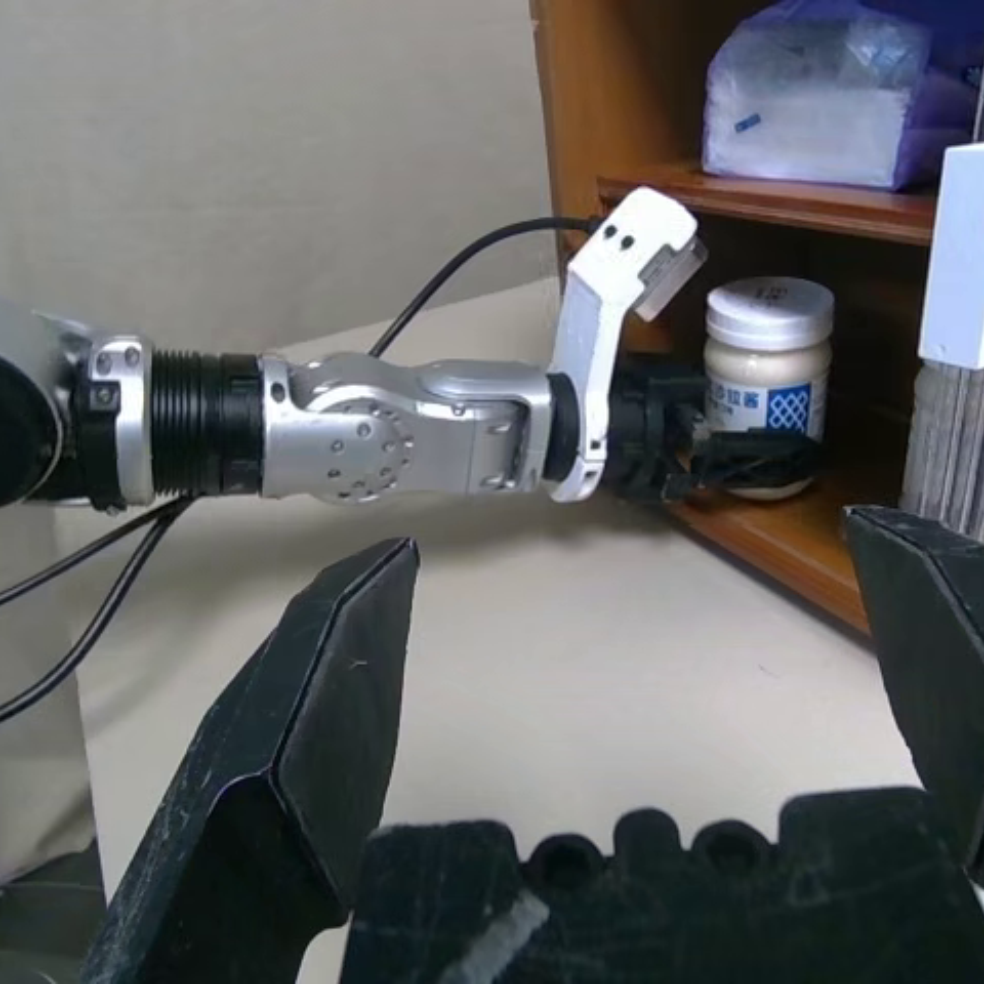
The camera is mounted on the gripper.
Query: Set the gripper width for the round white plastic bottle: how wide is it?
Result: 5.5 cm
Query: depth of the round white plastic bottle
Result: 33.2 cm
